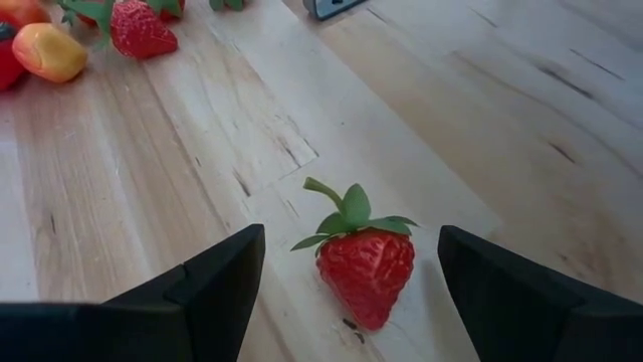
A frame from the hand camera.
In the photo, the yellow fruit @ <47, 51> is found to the left of the gripper.
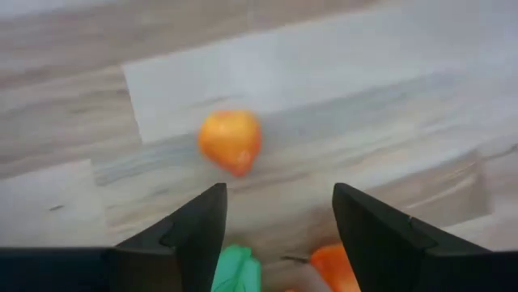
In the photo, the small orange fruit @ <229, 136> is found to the left of the gripper.
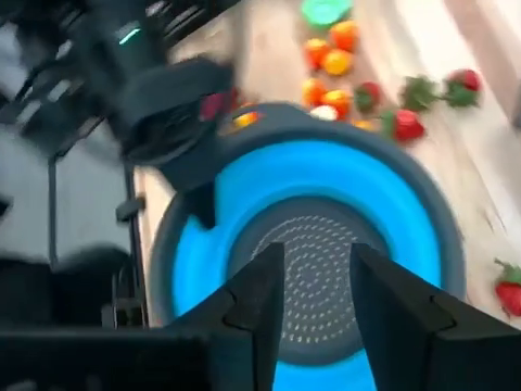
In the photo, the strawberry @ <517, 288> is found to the right of the gripper.
